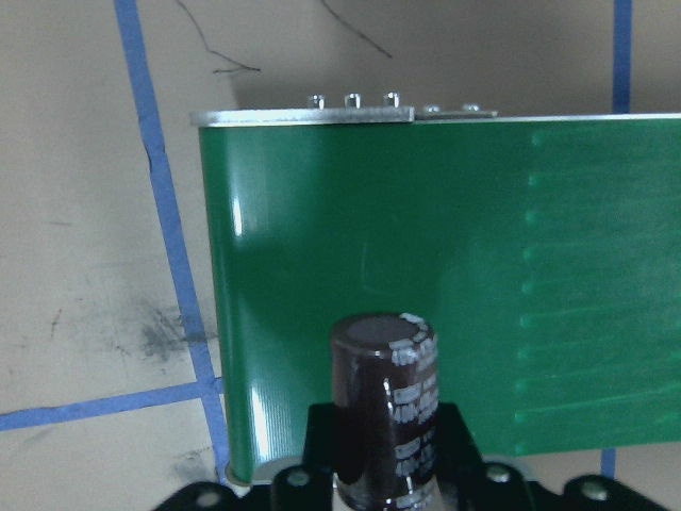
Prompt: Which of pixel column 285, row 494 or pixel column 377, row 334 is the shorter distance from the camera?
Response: pixel column 285, row 494

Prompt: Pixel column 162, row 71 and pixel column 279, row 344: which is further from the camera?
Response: pixel column 162, row 71

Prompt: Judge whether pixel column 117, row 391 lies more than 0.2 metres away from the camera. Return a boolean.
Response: True

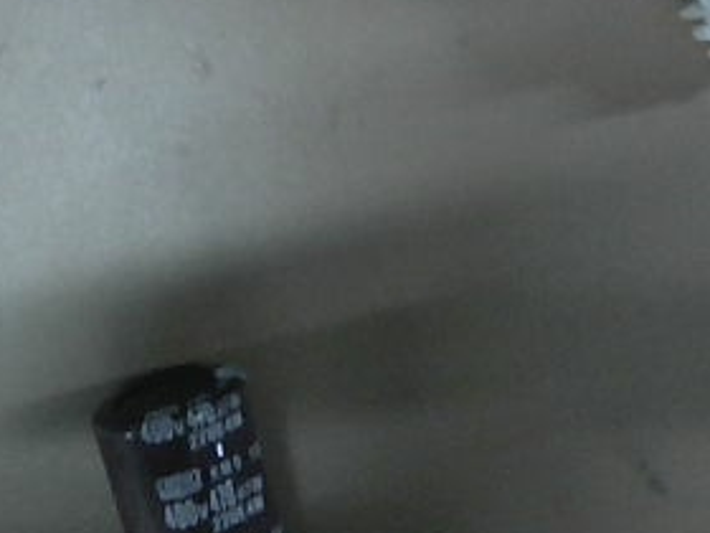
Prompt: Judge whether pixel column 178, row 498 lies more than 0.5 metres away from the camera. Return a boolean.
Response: False

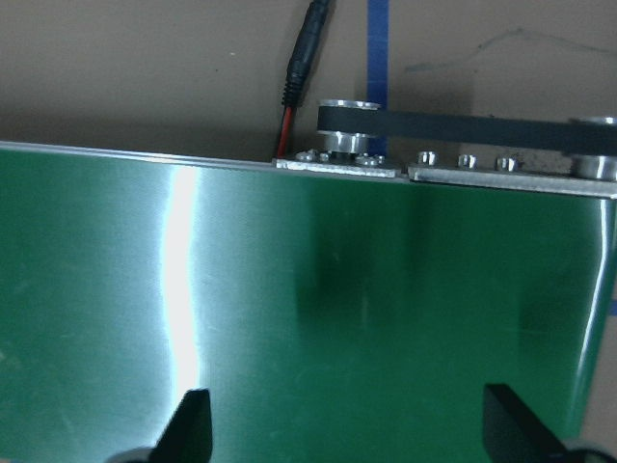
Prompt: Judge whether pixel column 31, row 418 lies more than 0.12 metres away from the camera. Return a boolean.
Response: True

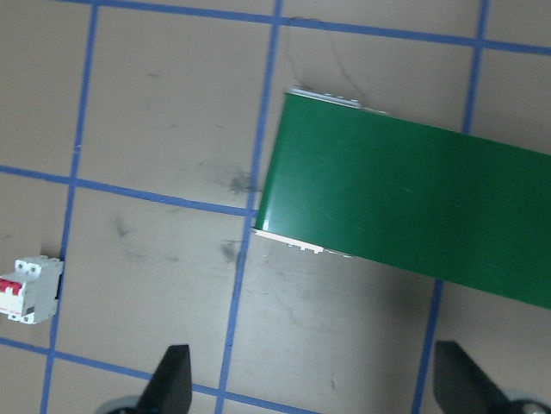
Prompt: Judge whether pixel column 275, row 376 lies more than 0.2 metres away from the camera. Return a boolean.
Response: True

